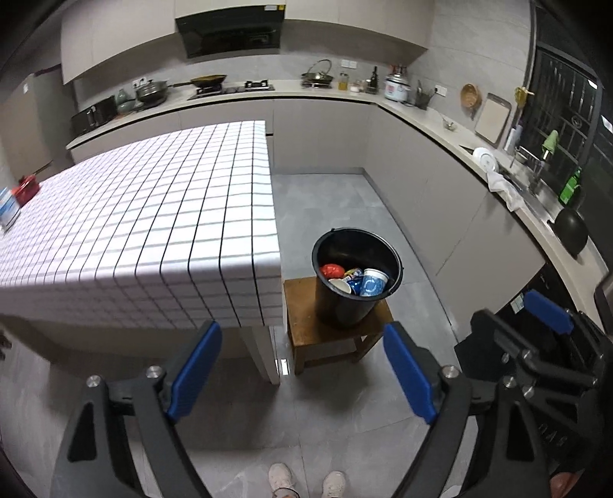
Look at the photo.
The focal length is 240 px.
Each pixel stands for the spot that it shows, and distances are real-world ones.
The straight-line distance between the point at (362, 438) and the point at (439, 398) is 1047 millimetres.
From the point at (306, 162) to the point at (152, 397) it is 2161 millimetres.
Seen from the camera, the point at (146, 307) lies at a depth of 332 millimetres.
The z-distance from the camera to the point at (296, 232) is 1599 millimetres.
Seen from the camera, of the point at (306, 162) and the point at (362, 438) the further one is the point at (306, 162).
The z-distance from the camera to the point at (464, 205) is 948 millimetres.
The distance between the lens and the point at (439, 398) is 64 millimetres.
